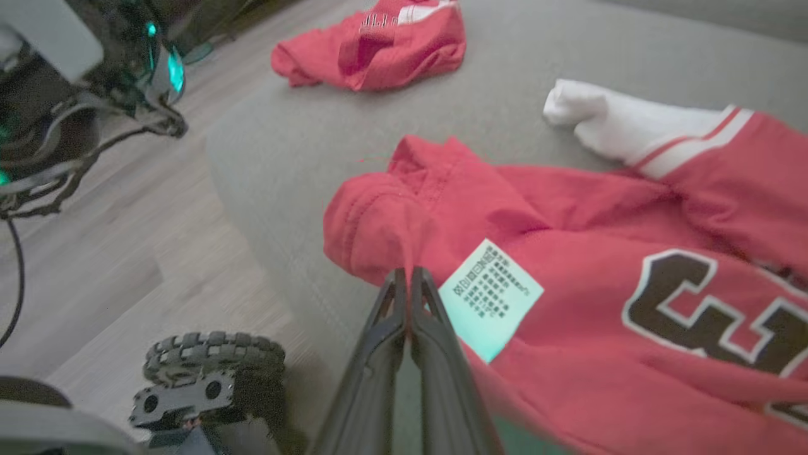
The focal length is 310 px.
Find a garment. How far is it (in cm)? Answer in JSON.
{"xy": [396, 45], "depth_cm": 31.1}
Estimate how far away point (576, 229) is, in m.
0.191
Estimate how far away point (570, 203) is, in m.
0.196
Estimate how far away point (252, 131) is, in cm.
39.9
